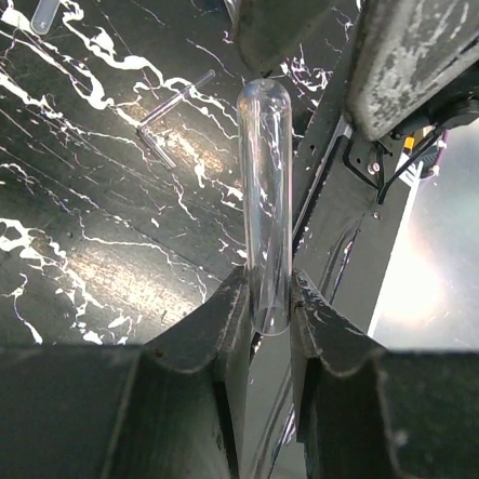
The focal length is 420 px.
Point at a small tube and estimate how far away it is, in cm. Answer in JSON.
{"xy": [265, 117], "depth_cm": 9.0}
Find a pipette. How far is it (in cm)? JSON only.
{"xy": [49, 3], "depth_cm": 32.1}
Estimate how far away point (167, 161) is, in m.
0.36
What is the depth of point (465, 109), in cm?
40.0
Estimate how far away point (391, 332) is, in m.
0.47
